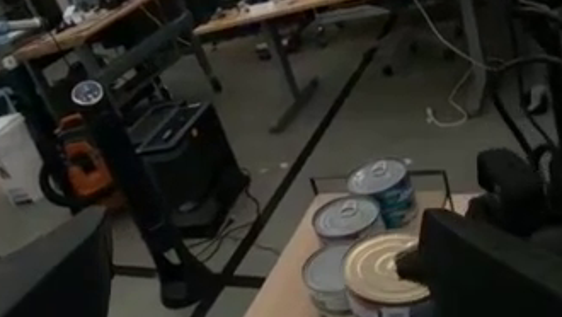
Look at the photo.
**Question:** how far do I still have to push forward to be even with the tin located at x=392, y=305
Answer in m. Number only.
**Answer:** 0.272

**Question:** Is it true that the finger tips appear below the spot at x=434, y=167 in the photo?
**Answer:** yes

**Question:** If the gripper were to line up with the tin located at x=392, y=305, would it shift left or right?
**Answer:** right

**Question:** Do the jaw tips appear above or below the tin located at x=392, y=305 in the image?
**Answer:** above

